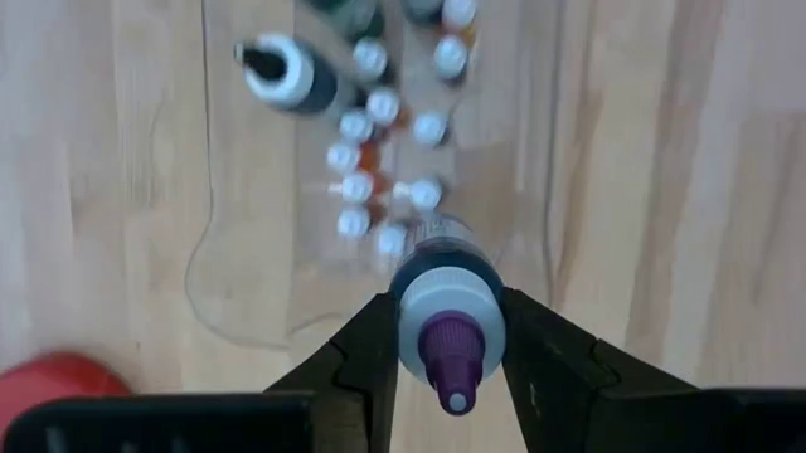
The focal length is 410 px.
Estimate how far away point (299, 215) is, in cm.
29.0
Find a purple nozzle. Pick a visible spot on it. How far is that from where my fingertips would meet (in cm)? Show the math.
Where the fingertips would meet: at (444, 301), depth ≈ 11.0 cm
Purple nozzle: at (451, 337), depth ≈ 8.9 cm
Forward = object depth - fingertip depth = 8.9 - 11.0 = -2.1 cm
Right of the fingertips ≈ 0.0 cm
Down from the fingertips ≈ 0.4 cm
Straight-line distance = √(forward² + right² + down²) = √((-2.1)² + 0.0² + 0.4²) = 2.1 cm
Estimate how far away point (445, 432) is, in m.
0.29
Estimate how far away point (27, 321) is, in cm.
35.4
